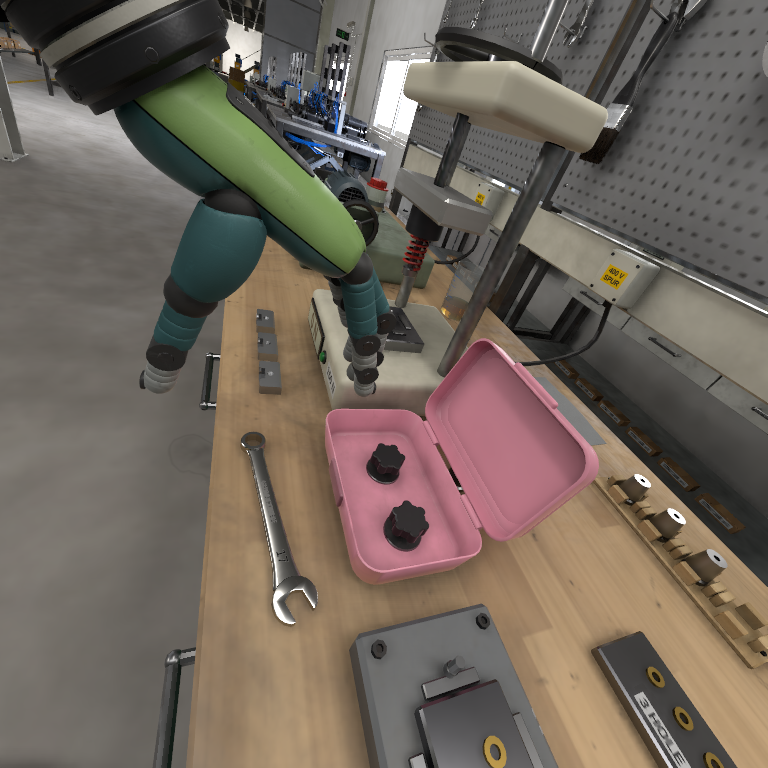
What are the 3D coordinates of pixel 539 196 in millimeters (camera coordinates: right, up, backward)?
(174, 209, -399)

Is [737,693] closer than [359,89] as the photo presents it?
Yes

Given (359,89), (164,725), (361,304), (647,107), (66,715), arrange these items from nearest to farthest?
(361,304) < (164,725) < (647,107) < (66,715) < (359,89)

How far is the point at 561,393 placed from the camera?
776 millimetres

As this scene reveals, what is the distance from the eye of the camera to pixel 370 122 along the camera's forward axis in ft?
26.432

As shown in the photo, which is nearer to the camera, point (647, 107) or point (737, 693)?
point (737, 693)

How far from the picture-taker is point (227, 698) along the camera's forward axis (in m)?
0.255

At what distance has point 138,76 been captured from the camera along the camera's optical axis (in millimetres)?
108

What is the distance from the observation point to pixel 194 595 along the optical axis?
1043mm

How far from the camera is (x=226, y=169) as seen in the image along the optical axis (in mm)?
127

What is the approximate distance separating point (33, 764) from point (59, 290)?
2051 millimetres

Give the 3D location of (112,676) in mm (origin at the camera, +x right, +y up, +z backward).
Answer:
(-659, -710, -867)

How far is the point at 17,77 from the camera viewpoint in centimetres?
584.7

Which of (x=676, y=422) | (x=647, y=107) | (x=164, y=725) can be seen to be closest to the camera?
(x=164, y=725)

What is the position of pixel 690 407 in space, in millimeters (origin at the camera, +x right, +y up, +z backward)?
(1898, -146, -2213)

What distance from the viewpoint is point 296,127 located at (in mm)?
3921

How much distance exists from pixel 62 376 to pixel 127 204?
239.2cm

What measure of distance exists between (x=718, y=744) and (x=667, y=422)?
254.3 cm

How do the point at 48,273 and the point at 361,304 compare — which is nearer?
the point at 361,304

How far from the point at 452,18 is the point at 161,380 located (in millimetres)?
1773

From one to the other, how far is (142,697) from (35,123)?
6.135 meters

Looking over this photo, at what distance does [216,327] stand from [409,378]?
1.906 m

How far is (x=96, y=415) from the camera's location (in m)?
1.410
